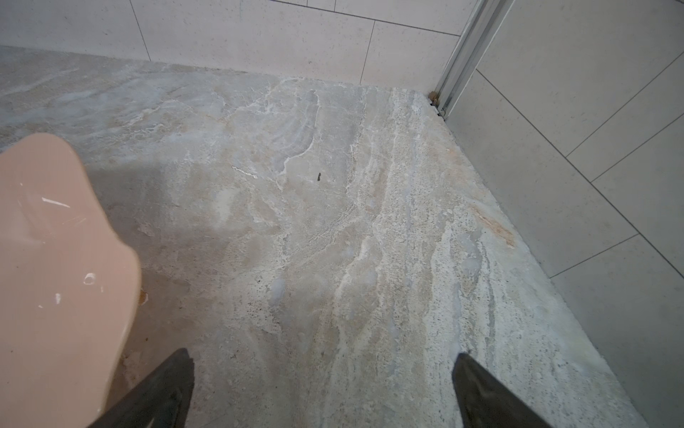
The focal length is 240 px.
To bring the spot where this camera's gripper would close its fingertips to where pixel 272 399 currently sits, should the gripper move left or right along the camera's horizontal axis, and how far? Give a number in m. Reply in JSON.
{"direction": "left", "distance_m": 0.034}

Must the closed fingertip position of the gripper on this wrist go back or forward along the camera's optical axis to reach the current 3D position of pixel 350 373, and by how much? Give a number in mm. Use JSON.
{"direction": "forward", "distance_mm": 57}

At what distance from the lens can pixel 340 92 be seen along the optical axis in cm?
35.2

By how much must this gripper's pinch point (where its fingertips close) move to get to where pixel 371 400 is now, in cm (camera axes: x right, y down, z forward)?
(2.4, 5.0, 5.1)

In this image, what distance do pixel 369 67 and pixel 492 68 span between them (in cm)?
17.2

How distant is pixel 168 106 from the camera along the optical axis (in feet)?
0.870

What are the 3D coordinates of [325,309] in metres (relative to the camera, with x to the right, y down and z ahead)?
(-0.006, 0.057, 0.171)

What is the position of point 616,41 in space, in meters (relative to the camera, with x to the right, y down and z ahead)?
(0.259, -0.156, 0.221)

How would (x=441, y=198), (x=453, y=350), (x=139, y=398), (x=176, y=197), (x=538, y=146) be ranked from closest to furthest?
(x=139, y=398) → (x=453, y=350) → (x=176, y=197) → (x=441, y=198) → (x=538, y=146)

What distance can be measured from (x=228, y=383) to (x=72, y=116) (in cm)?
28.3

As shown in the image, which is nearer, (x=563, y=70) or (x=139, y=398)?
(x=139, y=398)

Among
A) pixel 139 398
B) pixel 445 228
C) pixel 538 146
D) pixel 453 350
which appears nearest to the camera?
pixel 139 398

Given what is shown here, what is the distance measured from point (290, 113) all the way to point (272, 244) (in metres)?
0.178

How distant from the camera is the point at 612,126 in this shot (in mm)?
224

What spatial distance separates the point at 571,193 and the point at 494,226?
0.295ft

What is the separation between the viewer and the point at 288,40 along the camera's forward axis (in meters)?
0.328

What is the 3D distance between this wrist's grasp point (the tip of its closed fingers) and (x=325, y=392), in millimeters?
66

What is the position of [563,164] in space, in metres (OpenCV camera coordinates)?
(0.250, -0.060, 0.261)

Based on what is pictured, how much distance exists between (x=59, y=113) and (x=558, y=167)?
51.6 cm

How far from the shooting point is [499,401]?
0.222ft

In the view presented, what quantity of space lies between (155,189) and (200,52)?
0.220 meters

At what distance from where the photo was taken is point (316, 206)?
0.728ft

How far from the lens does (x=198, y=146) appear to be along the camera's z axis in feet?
0.785

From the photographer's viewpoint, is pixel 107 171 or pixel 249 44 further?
pixel 249 44

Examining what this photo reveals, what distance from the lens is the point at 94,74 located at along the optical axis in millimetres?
274

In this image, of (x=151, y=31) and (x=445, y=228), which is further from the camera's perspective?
(x=151, y=31)

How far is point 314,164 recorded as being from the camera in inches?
9.93
